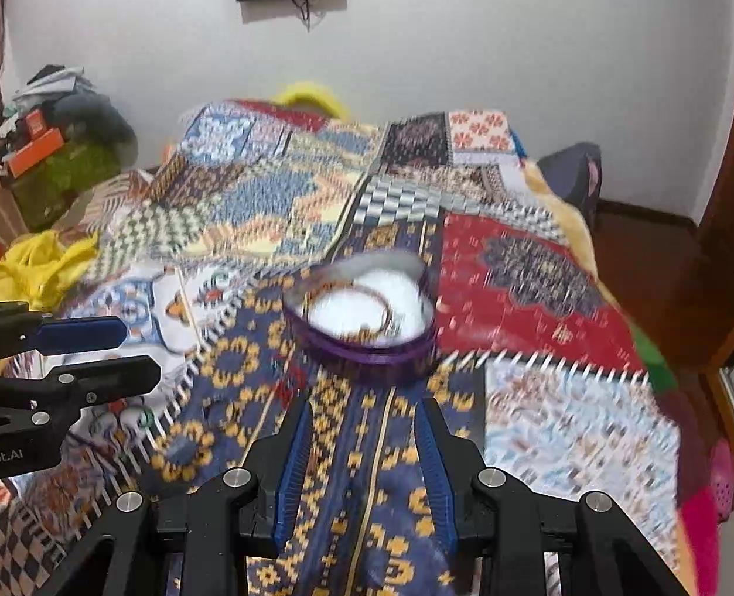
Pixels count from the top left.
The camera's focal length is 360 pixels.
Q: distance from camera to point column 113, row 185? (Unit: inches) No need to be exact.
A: 37 inches
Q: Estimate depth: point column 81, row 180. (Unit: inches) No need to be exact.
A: 47 inches
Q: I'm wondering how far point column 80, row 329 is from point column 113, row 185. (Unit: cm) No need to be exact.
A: 111 centimetres
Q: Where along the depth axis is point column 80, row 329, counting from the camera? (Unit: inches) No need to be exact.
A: 6 inches
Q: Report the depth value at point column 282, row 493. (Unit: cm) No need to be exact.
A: 7 centimetres
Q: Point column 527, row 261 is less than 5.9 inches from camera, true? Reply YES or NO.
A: NO
